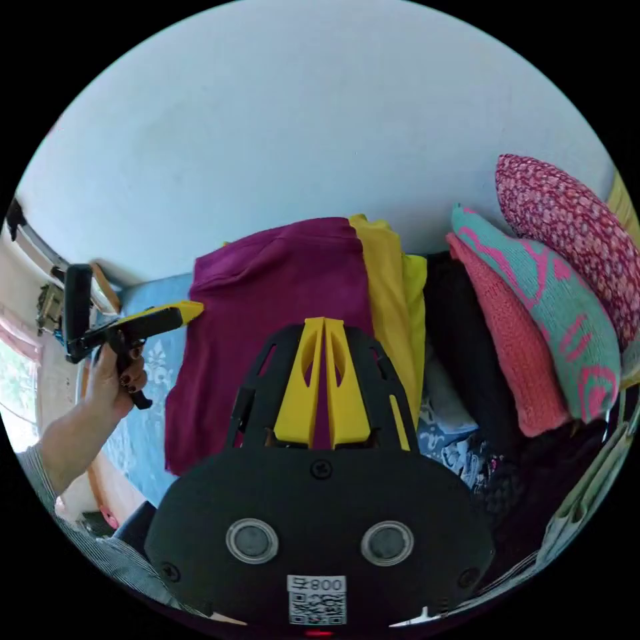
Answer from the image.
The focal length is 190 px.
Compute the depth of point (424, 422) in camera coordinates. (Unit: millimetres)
337 mm

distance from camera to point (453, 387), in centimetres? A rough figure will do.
27 cm

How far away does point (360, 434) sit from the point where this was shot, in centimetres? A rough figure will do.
6 cm

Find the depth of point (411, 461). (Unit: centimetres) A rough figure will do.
5 cm

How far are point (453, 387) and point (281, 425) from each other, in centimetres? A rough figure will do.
33 cm

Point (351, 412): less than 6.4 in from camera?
yes

